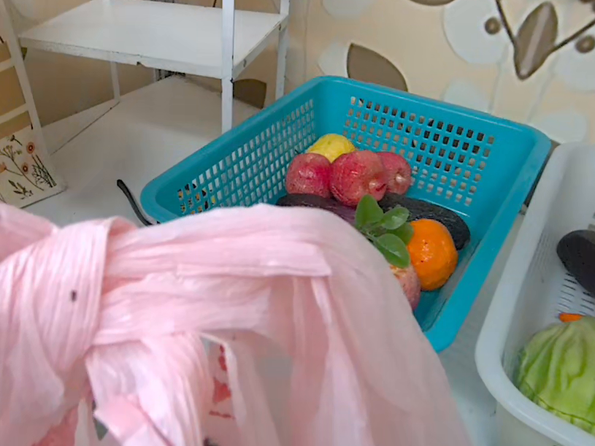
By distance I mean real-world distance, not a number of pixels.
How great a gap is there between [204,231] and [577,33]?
22.63 inches

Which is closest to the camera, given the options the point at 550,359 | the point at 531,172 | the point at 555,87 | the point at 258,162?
the point at 550,359

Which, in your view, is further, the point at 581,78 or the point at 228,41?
the point at 581,78

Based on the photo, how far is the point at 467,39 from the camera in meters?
0.62

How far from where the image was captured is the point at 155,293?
9.5 cm

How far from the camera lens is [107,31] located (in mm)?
561

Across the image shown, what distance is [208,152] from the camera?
47.2cm

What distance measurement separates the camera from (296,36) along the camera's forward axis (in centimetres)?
74.5

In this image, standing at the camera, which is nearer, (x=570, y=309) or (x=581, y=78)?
(x=570, y=309)

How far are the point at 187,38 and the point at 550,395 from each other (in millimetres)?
456

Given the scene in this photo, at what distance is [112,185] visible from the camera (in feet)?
1.96

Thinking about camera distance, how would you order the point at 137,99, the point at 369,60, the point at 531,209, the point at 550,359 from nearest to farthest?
1. the point at 550,359
2. the point at 531,209
3. the point at 369,60
4. the point at 137,99

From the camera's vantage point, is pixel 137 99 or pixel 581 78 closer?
pixel 581 78

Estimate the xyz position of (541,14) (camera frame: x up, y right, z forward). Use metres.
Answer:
(0.206, 0.243, 0.570)

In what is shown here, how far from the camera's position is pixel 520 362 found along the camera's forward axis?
1.284ft

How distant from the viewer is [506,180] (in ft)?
1.85

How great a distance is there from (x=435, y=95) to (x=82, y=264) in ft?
2.09

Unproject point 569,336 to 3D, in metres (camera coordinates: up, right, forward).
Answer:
(-0.068, 0.170, 0.373)

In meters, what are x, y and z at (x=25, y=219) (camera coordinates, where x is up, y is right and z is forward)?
(0.001, -0.058, 0.095)

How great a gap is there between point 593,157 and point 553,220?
0.07m

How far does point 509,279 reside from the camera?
37.7cm

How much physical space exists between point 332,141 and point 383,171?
0.309 feet

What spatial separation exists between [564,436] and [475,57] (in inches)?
17.44
